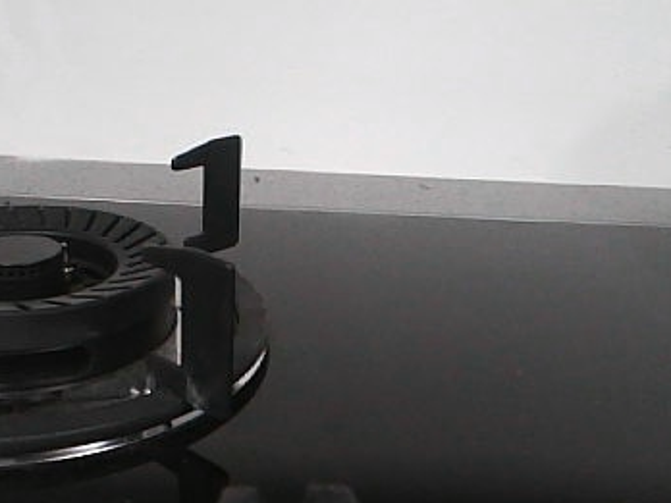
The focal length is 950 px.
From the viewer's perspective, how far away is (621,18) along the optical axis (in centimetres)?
58.8

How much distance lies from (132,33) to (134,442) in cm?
35.3

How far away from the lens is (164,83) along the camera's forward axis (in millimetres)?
589

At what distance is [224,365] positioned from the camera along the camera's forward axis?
29.0 cm

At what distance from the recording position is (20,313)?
0.293m

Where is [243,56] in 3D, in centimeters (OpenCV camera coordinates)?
(-5.6, -11.9, 58.5)

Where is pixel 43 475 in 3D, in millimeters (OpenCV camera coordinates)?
(-86, 65, 273)

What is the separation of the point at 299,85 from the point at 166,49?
0.084m

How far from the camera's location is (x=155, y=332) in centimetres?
32.8

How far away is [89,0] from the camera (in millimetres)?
570

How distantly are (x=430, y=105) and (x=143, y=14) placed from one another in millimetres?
184

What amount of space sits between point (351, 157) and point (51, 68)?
195 millimetres

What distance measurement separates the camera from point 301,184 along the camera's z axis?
58.6cm

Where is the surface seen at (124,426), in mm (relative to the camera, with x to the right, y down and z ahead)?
(-64, 54, 286)

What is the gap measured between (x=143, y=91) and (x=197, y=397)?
1.105 ft

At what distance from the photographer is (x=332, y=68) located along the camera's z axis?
1.935 feet

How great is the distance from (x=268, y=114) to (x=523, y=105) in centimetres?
15.9

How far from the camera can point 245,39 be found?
22.87 inches
